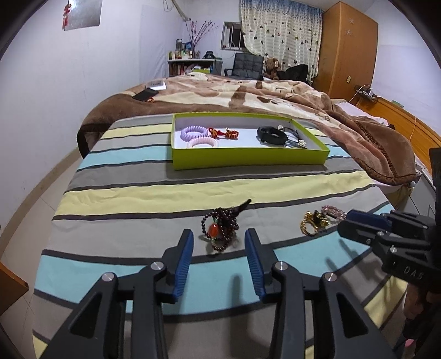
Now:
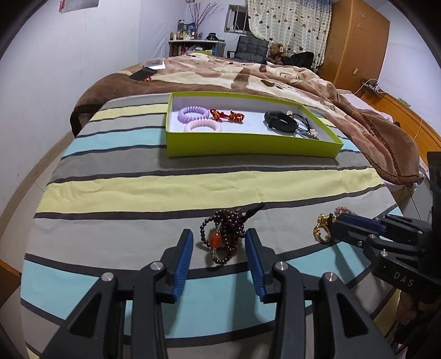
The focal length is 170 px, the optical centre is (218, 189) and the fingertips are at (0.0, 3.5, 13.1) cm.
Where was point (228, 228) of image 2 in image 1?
[223, 221]
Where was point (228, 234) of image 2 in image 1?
[224, 227]
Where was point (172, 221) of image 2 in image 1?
[178, 219]
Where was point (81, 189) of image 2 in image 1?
[99, 196]
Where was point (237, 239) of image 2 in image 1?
[232, 230]
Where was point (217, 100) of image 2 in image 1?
[214, 119]
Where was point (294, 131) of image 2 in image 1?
[284, 143]
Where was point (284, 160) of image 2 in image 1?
[274, 168]
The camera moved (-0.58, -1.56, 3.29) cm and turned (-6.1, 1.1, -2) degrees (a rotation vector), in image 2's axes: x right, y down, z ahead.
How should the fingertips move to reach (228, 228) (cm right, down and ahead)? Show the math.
In image 1: (223, 221)
Lens distortion: small
With the camera's turn undone = (223, 221) rotated by (6.1, -1.1, 2) degrees = (219, 203)
Shift in y = 203 − 228 = -25 px
Pixels from centre = 203 − 189 = 14 px
Depth = (focal length × move down − pixels from centre × move ahead) ÷ shift = (170 × (-1.56) − 14 × 3.29) ÷ (-25) = (-265.2 − 46.06) ÷ (-25) = -311.26 ÷ (-25) = 12.5 cm
Right of the camera = (x − centre x) × depth ÷ focal length = (228 − 218) × 12.5 ÷ 170 = 0.7 cm
Down from the camera = (y − centre y) × depth ÷ focal length = (228 − 189) × 12.5 ÷ 170 = 2.9 cm
From the fingertips = (right, down, depth) − fingertips = (0.7, 2.9, 12.5) − (0.0, 3.5, 13.1) = (0.7, -0.6, -0.6) cm
Would the fingertips close on that exact spot? yes
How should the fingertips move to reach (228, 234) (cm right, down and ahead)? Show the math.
In image 1: (224, 227)
Lens distortion: small
With the camera's turn undone = (224, 227) rotated by (6.1, -1.1, 2) degrees = (220, 208)
Shift in y = 208 − 234 = -26 px
Pixels from centre = 208 − 189 = 19 px
Depth = (focal length × move down − pixels from centre × move ahead) ÷ shift = (170 × (-1.56) − 19 × 3.29) ÷ (-26) = (-265.2 − 62.51) ÷ (-26) = -327.71 ÷ (-26) = 12.6 cm
Right of the camera = (x − centre x) × depth ÷ focal length = (228 − 218) × 12.6 ÷ 170 = 0.7 cm
Down from the camera = (y − centre y) × depth ÷ focal length = (234 − 189) × 12.6 ÷ 170 = 3.3 cm
From the fingertips = (right, down, depth) − fingertips = (0.7, 3.3, 12.6) − (0.0, 3.5, 13.1) = (0.7, -0.2, -0.5) cm
Would the fingertips close on that exact spot? yes
